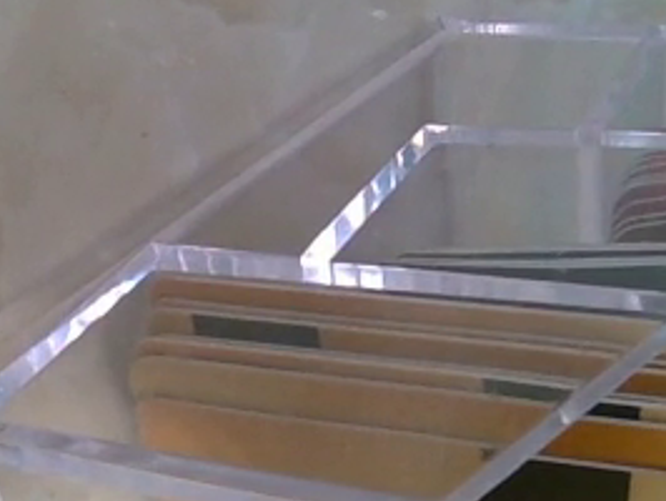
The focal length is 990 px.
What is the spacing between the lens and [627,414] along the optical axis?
86mm

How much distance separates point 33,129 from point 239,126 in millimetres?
30

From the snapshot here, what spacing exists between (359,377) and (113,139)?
0.113ft

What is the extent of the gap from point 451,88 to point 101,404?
0.077m

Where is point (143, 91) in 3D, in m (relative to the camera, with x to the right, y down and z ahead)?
(-0.019, -0.016, 0.100)

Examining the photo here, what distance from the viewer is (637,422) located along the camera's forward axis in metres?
0.086

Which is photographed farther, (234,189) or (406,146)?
(406,146)

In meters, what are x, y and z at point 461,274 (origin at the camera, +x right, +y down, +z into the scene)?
(0.012, 0.002, 0.099)

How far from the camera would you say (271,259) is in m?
0.103

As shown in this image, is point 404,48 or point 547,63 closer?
point 404,48

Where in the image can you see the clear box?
[196,489]

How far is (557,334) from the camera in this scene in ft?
0.290

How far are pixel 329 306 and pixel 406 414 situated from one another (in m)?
0.015

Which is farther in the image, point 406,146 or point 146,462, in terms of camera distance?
point 406,146

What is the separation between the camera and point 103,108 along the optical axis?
96 mm

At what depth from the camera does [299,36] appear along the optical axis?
4.69 inches

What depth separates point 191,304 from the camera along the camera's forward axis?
3.96 inches

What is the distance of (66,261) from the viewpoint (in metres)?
0.097
